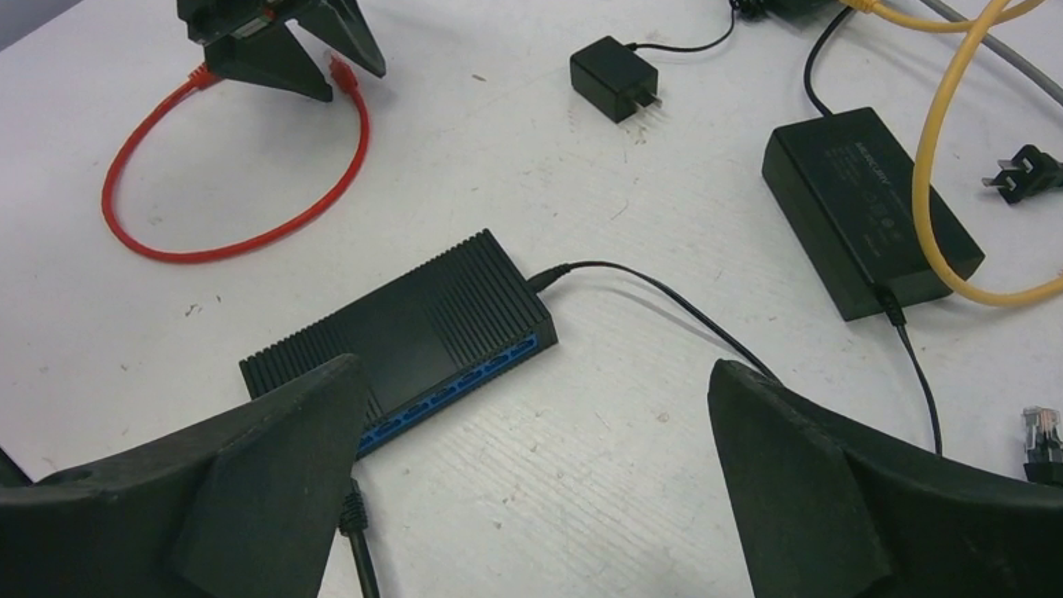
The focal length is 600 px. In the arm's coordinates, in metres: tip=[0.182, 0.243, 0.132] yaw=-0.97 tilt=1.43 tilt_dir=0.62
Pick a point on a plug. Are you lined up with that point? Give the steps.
Plug: at (611, 74)
Going straight down, the gripper lands at: (573, 499)
Error right in the image ≈ 0.031 m
Error up in the image ≈ 0.249 m
Image right, in the arm's axes = (cos(yaw), sin(yaw)) = (cos(-0.97), sin(-0.97)) = (0.565, -0.825)
Image up, in the arm's axes = (-sin(yaw), cos(yaw)) = (0.825, 0.565)
Move = error right * image right + error up * image up = 0.031 * (0.565, -0.825) + 0.249 * (0.825, 0.565) = (0.223, 0.115) m
Goal = tip + move = (0.182, 0.243) + (0.223, 0.115) = (0.405, 0.358) m
Distance to move = sqrt(0.223^2 + 0.115^2) = 0.251 m
Lined up (within 0.02 m)? 0.251 >= 0.02, so no
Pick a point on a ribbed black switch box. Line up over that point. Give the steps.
Ribbed black switch box: at (453, 322)
Going straight down, the gripper lands at: (573, 499)
Error right in the image ≈ -0.053 m
Error up in the image ≈ 0.078 m
Image right, in the arm's axes = (cos(yaw), sin(yaw)) = (cos(-0.97), sin(-0.97)) = (0.565, -0.825)
Image up, in the arm's axes = (-sin(yaw), cos(yaw)) = (0.825, 0.565)
Move = error right * image right + error up * image up = -0.053 * (0.565, -0.825) + 0.078 * (0.825, 0.565) = (0.034, 0.088) m
Goal = tip + move = (0.182, 0.243) + (0.034, 0.088) = (0.216, 0.331) m
Distance to move = sqrt(0.034^2 + 0.088^2) = 0.094 m
Lined up before moving (within 0.02 m)? 0.094 >= 0.02, so no
